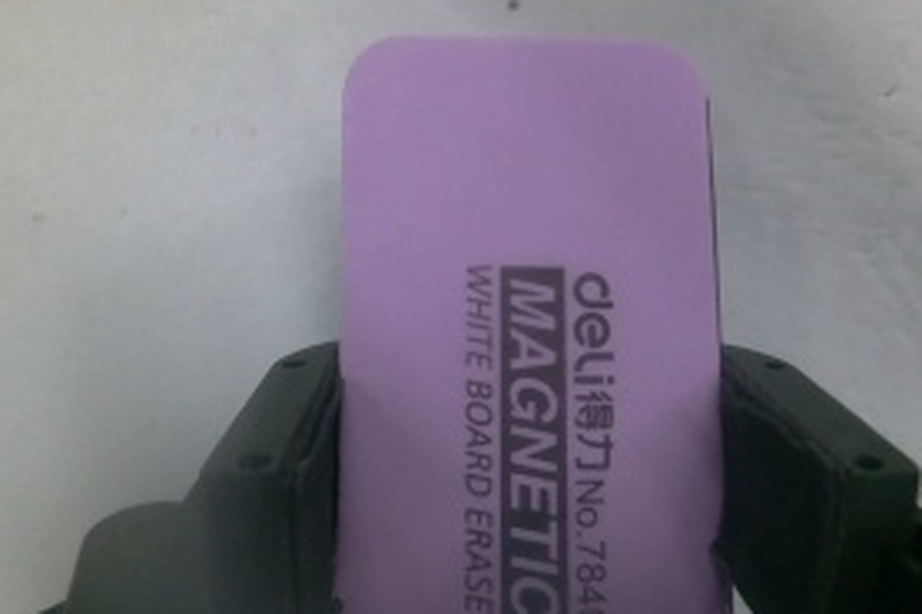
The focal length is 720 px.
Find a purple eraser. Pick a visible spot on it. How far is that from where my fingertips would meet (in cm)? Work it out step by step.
Where the fingertips would meet: pixel (516, 393), depth: about 11.2 cm
Purple eraser: pixel (535, 592), depth: about 8.5 cm
Ahead = object depth - fingertip depth = 8.5 - 11.2 = -2.7 cm
Right of the fingertips: about 0.0 cm
Down from the fingertips: about 2.2 cm
Straight-line distance = sqrt(ahead^2 + right^2 + down^2) = sqrt((-2.7)^2 + 0.0^2 + 2.2^2) = 3.5 cm
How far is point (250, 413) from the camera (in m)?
0.081
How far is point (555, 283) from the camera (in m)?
0.088
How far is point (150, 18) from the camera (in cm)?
13.9
